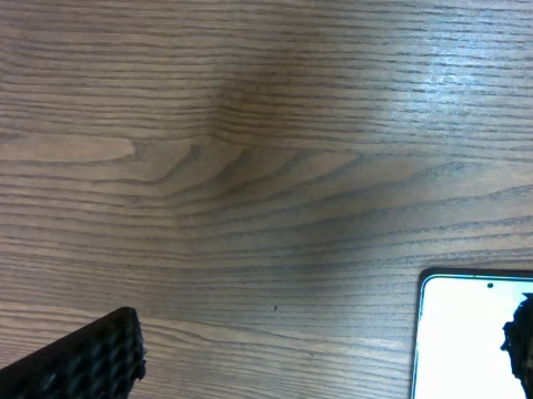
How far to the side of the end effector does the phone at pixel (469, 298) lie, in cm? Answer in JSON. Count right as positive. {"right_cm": 9.1}
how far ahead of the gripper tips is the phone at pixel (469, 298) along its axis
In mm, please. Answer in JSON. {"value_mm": 94}
